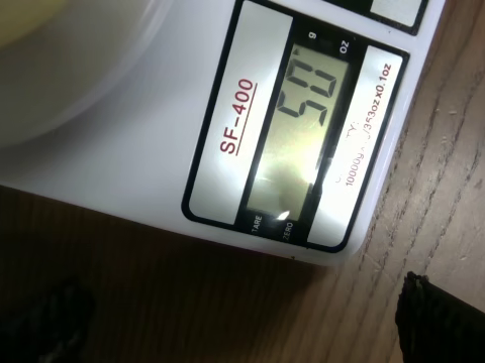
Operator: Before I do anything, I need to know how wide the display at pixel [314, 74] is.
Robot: approx. 18 millimeters
